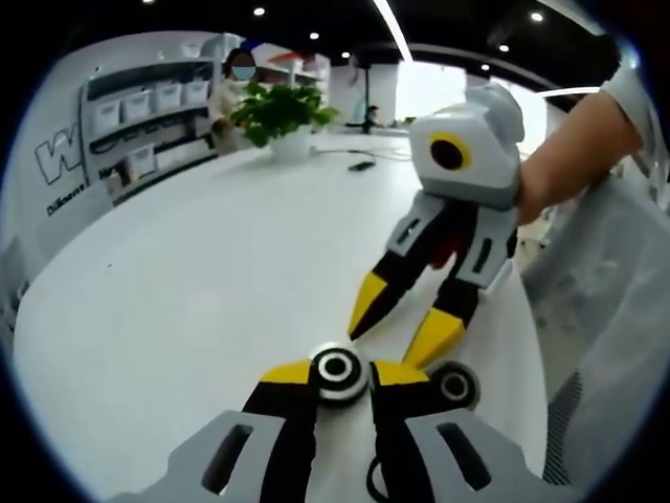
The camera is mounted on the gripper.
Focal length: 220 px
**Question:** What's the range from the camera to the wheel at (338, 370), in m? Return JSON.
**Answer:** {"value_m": 0.121}

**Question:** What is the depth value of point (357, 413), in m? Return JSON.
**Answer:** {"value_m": 0.112}

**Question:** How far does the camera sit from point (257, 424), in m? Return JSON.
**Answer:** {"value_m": 0.051}

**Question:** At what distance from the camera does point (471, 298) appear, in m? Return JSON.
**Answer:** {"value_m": 0.109}

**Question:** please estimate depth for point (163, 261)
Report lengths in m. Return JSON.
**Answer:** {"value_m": 0.239}

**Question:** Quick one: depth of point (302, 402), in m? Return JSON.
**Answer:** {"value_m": 0.068}

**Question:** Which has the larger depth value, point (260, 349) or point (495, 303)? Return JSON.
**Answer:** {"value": "point (495, 303)"}

